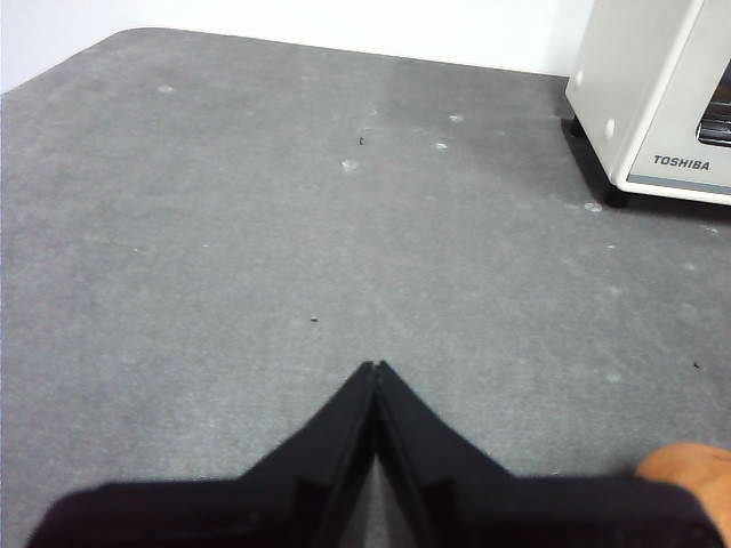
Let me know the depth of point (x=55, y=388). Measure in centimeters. Its depth is about 24.6 centimeters.
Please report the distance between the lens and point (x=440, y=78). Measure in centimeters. That's 64.6 centimeters.
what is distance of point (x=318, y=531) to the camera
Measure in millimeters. 68 millimeters or so.
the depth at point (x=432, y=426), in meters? 0.094 meters, roughly.
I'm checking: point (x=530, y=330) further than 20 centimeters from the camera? yes
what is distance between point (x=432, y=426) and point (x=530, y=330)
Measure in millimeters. Looks like 227 millimeters.
